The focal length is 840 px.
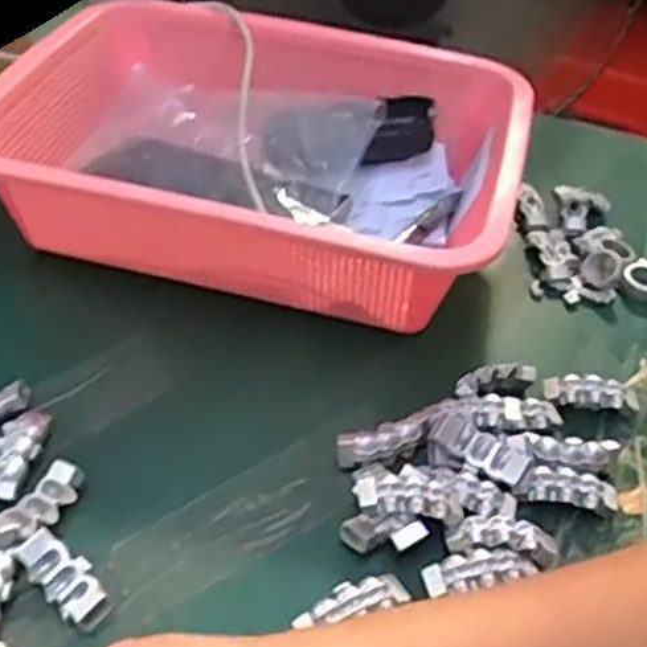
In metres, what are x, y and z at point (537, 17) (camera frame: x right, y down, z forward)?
(0.179, -0.256, 0.708)

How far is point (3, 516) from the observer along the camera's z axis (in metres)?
0.36

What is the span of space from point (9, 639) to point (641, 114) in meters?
1.20

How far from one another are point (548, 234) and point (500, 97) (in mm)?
90

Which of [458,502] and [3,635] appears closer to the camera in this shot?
[3,635]

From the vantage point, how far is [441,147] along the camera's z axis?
55.0 cm

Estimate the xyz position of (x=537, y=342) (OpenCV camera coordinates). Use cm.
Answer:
(12.3, 1.1, 48.2)

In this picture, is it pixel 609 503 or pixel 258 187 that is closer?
pixel 609 503

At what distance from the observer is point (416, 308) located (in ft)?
1.46

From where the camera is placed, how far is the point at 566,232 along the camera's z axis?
21.12 inches

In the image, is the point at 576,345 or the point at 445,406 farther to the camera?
the point at 576,345

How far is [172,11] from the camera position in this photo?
1.872 feet

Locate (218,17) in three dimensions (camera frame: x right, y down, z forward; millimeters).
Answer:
(-70, -204, 564)

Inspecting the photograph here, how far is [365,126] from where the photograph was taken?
19.77 inches

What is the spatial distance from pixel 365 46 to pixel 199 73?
0.387 feet

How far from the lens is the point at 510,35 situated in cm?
74.5

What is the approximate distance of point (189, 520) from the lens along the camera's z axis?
0.38 m

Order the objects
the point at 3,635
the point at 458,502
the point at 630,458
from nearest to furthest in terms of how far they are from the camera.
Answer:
the point at 3,635 < the point at 458,502 < the point at 630,458

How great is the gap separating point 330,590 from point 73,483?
0.12 m

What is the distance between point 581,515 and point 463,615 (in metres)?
0.16

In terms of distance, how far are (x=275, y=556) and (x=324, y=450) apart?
63 mm

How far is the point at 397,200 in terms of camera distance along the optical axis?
1.721ft

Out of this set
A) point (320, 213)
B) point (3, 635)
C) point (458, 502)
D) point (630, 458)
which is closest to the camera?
point (3, 635)
